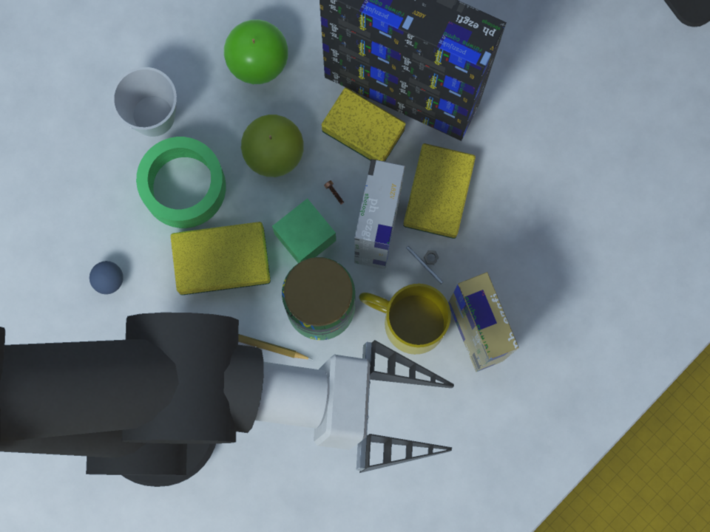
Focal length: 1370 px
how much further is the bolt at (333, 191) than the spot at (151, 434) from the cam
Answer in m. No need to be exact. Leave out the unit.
0.4
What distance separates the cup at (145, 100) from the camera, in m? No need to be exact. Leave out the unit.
1.7
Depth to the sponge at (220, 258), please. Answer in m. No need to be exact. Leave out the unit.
1.6
